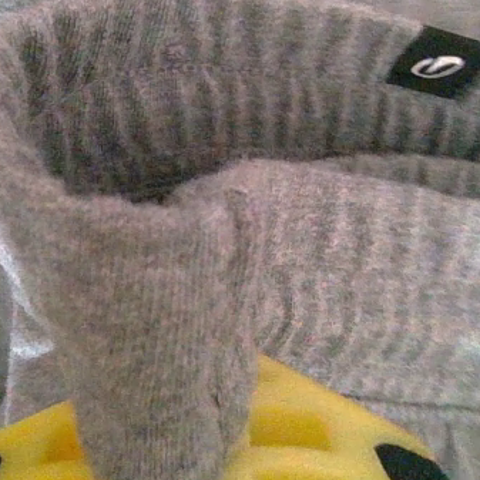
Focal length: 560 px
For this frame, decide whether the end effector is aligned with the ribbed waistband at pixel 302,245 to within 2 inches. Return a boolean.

true

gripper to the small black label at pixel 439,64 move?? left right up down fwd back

right by 2.2 inches / up by 1.5 inches / forward by 2.3 inches

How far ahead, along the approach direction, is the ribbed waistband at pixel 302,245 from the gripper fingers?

1.1 inches

